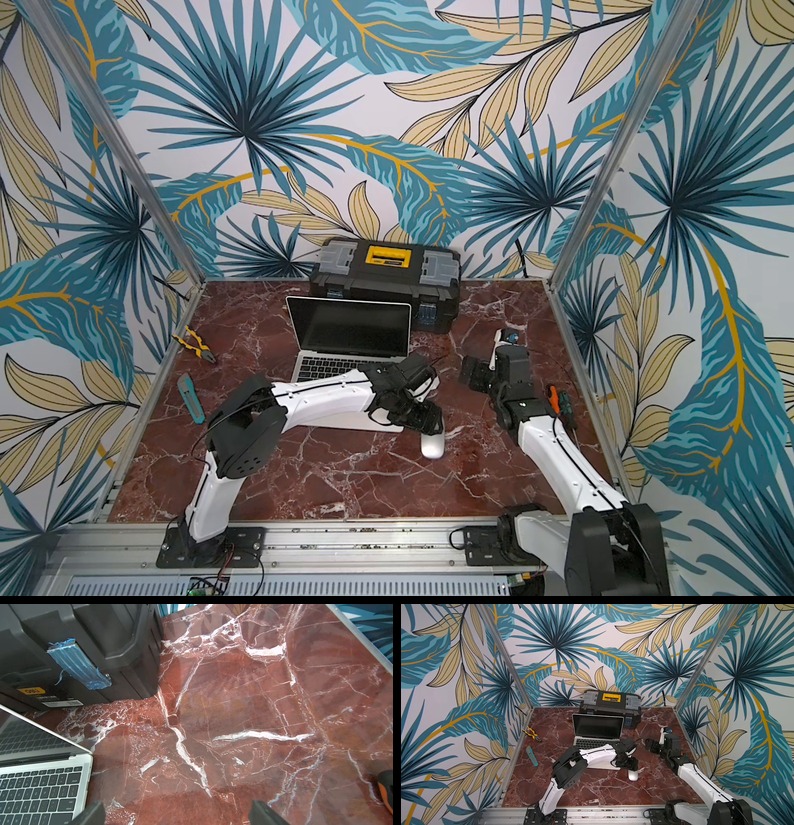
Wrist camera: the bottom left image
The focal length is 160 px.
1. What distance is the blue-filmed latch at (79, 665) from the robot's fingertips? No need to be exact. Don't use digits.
Twenty-one centimetres
